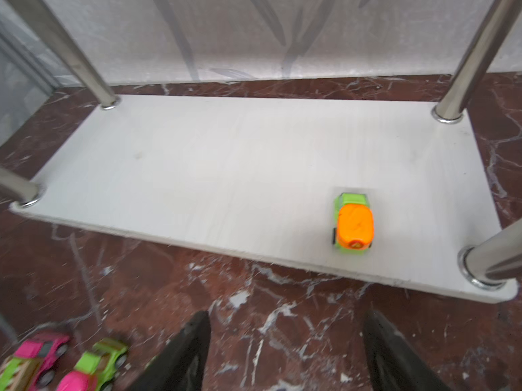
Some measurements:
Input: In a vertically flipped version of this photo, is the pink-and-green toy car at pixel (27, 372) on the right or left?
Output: Left.
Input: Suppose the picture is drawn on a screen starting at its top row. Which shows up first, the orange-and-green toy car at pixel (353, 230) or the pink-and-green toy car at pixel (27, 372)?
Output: The orange-and-green toy car.
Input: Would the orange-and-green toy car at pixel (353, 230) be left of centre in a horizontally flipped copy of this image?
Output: Yes.
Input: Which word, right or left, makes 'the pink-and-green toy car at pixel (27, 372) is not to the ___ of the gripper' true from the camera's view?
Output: Right.
